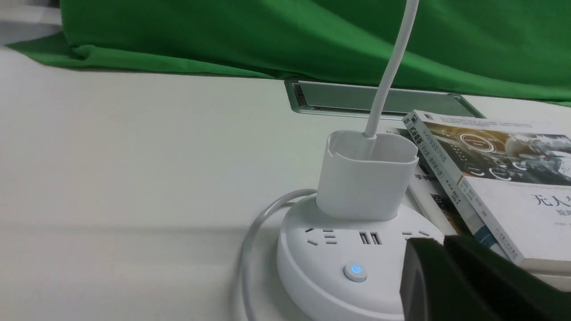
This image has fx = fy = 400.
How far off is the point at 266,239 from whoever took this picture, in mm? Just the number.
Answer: 323
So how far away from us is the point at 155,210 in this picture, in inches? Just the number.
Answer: 13
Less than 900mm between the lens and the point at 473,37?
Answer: Yes
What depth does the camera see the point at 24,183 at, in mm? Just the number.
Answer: 349
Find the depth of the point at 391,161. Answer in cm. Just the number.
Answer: 30
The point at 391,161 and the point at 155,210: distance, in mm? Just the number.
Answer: 196
